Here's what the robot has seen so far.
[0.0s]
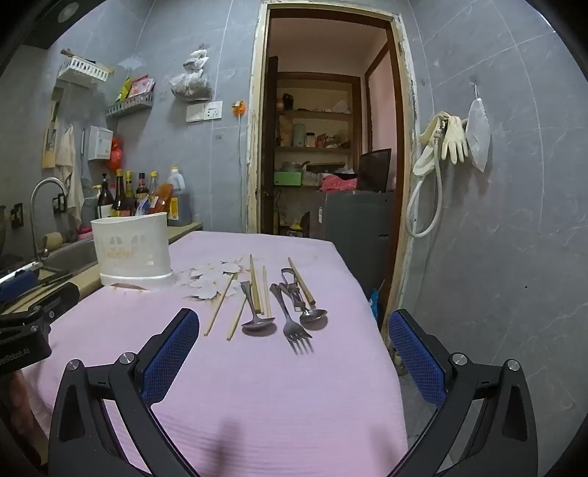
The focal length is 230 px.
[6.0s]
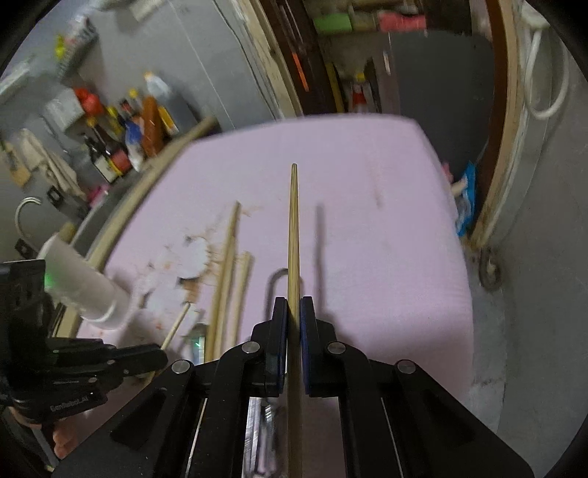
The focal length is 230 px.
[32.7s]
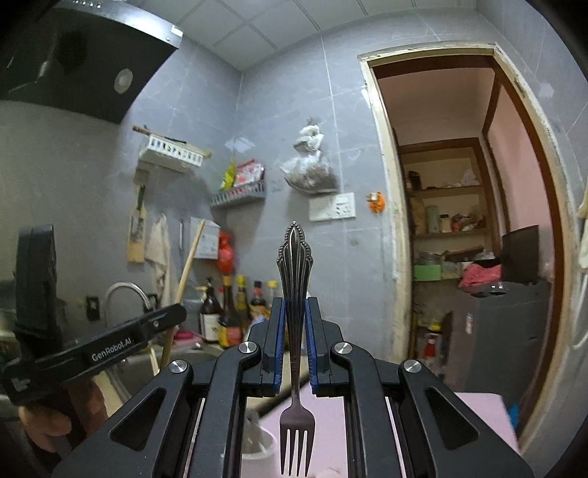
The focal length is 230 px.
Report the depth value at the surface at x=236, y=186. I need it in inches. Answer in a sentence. The surface at x=236, y=186 lies at roughly 35.5 inches from the camera.
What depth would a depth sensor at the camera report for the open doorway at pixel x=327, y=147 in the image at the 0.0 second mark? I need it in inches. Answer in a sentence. The open doorway at pixel x=327, y=147 in the image at the 0.0 second mark appears at a camera distance of 80.8 inches.
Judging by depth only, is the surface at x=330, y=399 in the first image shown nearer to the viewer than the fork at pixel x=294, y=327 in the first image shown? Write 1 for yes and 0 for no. 1
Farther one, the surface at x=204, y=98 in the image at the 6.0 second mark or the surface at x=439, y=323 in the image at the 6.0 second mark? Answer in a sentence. When the surface at x=204, y=98 in the image at the 6.0 second mark and the surface at x=439, y=323 in the image at the 6.0 second mark are compared by camera distance, the farther is the surface at x=204, y=98 in the image at the 6.0 second mark.
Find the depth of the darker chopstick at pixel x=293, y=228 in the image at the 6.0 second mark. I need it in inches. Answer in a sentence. The darker chopstick at pixel x=293, y=228 in the image at the 6.0 second mark sits 6.0 inches from the camera.
